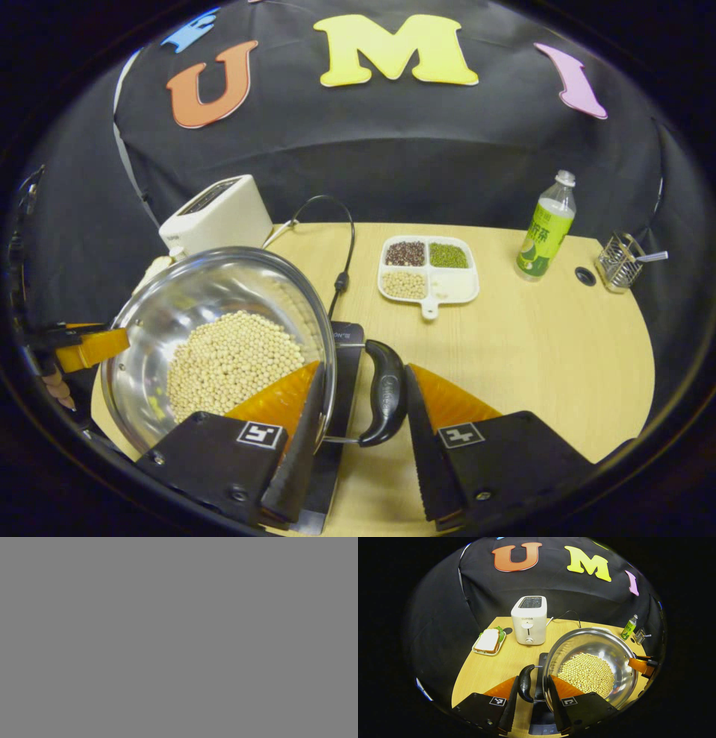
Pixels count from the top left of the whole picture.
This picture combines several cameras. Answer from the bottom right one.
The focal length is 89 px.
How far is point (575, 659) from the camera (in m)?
0.23
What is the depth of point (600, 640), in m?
0.22
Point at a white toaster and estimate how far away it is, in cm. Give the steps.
Pixel: (528, 620)
Opposite edges: (512, 620), (547, 620)
Apparent size = 547 - 512 = 35 px
Actual size: about 10.6 cm
Distance = focal length * actual size / apparent size = 89 * 10.6 / 35 = 27.0 cm
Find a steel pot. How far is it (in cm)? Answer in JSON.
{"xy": [604, 643], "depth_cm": 21.3}
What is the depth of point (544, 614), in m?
0.25
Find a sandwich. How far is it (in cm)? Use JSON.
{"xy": [488, 641], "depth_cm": 30.9}
